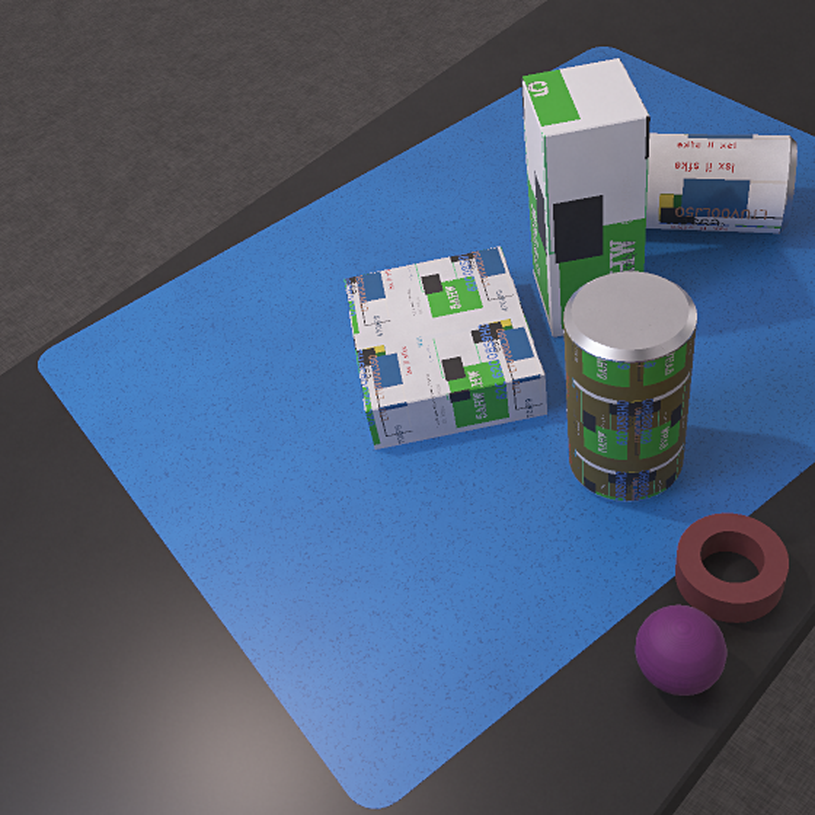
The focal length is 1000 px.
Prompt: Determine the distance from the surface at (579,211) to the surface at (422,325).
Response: Approx. 122mm.

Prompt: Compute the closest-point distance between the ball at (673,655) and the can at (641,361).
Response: Approx. 82mm.

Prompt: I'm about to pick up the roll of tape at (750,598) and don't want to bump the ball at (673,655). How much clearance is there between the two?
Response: Approx. 14mm.

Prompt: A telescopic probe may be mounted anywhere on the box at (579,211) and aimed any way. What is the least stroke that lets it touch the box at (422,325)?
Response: Approx. 20mm.

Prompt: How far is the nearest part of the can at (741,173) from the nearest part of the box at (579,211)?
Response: Approx. 15mm.

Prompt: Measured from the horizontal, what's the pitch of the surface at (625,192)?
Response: Approx. 90 deg.

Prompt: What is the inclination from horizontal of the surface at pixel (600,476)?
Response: Approx. 90 deg.

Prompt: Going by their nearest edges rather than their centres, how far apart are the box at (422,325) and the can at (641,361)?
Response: Approx. 26mm.

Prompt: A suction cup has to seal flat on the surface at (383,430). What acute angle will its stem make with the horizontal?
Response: Approx. 0 deg.

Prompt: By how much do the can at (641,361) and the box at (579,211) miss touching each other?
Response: Approx. 80mm.

